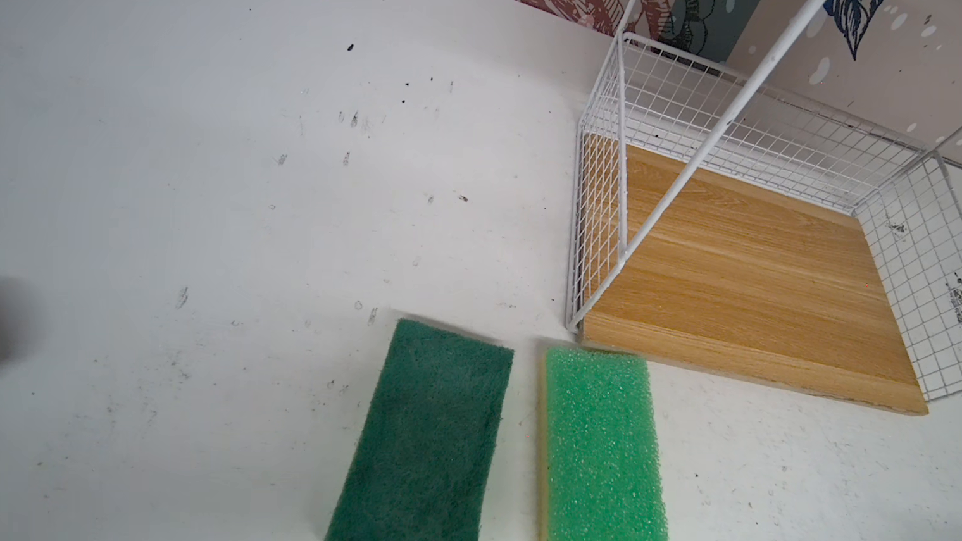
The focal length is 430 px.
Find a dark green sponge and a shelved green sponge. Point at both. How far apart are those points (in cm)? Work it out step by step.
Dark green sponge: at (405, 520), depth ~ 20.0 cm
Shelved green sponge: at (604, 530), depth ~ 22.4 cm
Gap in the image plane ~ 9.8 cm
Depth gap = 22.4 - 20.0 = 2.4 cm
Total distance = sqrt(gap in the image plane**2 + depth gap**2) = sqrt(9.8**2 + 2.4**2) = 10.1 cm
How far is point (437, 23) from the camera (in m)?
0.391
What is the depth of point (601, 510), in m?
0.228
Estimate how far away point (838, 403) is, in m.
0.334
